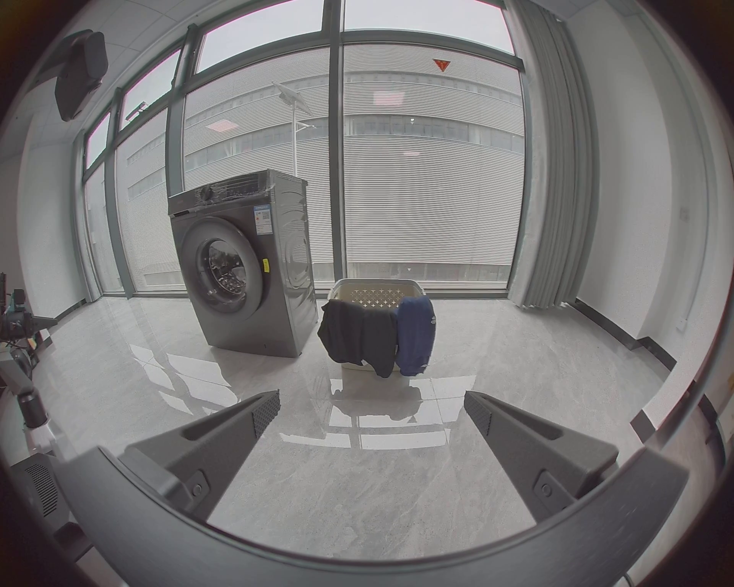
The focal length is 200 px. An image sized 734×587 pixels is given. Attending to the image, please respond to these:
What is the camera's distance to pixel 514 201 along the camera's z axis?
128.7cm

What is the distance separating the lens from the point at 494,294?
1.53 meters

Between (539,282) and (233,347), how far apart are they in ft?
6.79

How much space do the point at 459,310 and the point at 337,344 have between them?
3.307 ft

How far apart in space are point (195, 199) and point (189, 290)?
0.45 meters

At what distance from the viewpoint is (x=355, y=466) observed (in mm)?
480

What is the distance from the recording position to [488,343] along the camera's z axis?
995 mm

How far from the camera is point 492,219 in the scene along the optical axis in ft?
4.45

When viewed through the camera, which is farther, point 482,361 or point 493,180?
point 493,180

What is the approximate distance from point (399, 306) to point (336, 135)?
1.13 m

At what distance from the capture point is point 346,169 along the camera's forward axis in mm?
1249

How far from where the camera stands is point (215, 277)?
853 mm

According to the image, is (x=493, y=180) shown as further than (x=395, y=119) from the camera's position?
Yes

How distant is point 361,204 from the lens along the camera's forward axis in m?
1.35

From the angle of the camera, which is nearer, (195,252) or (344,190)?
(195,252)

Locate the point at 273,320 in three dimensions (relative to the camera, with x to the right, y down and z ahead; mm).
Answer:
(-414, 122, 831)

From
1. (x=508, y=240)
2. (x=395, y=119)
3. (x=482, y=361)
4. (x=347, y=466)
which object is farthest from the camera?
(x=508, y=240)

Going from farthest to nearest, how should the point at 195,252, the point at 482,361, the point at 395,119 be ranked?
the point at 395,119 → the point at 482,361 → the point at 195,252

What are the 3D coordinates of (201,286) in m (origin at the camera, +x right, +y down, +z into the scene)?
(-0.788, -0.035, 0.780)

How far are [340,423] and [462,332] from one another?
85.1cm

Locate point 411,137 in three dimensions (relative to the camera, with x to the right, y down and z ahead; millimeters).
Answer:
(308, -1085, 1145)

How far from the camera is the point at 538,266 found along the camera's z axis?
1.17 meters

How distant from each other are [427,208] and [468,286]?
0.74 meters
